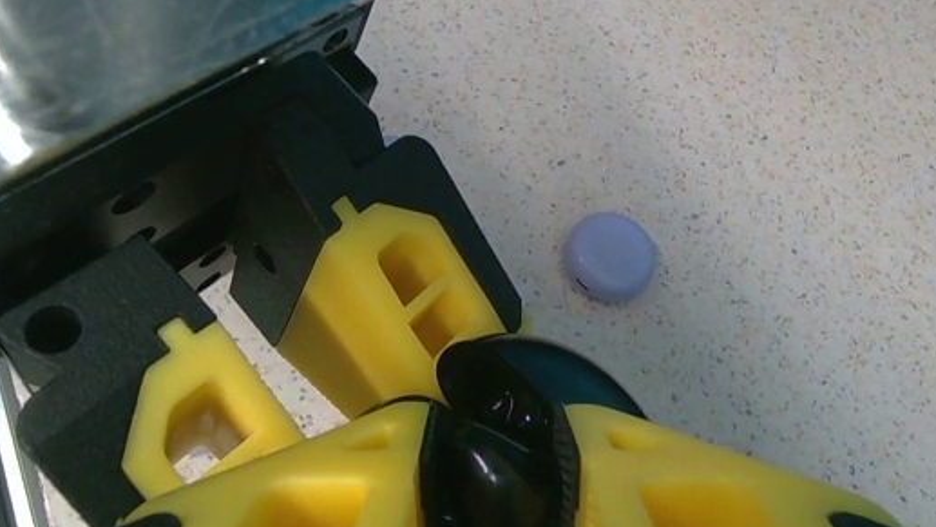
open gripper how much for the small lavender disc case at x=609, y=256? 5.0 cm.
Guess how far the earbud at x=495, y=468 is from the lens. 8.2 cm.
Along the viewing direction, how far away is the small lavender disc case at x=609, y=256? 37.6 cm.
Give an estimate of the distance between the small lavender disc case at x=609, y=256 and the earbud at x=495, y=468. 30.0 cm.
